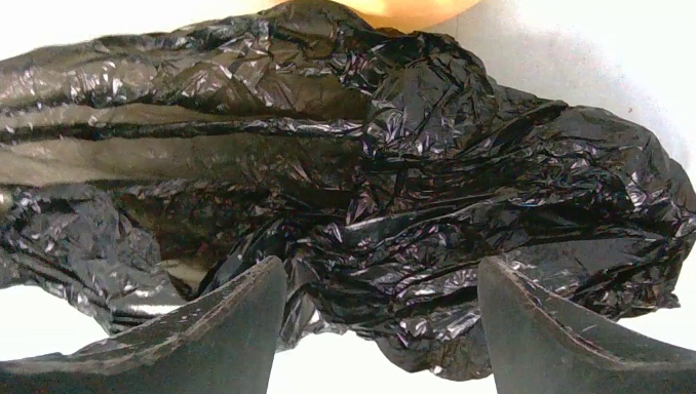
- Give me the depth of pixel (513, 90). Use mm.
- About 234 mm.
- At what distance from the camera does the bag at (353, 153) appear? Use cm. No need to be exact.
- 24 cm.
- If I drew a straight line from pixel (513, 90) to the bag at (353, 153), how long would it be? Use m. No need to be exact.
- Somewhere around 0.09 m.
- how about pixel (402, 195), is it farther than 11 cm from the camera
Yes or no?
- yes
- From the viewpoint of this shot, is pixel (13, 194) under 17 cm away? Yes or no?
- no
